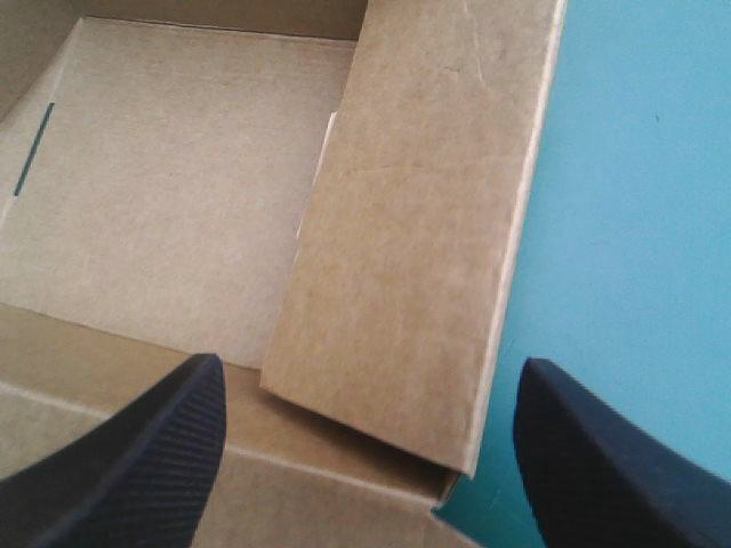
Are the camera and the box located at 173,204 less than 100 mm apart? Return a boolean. False
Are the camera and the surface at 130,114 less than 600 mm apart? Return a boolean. True
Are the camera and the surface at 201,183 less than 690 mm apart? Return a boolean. True
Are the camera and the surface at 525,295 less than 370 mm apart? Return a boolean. True
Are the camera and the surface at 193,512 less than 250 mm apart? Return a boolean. True
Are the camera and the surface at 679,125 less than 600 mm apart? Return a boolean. True
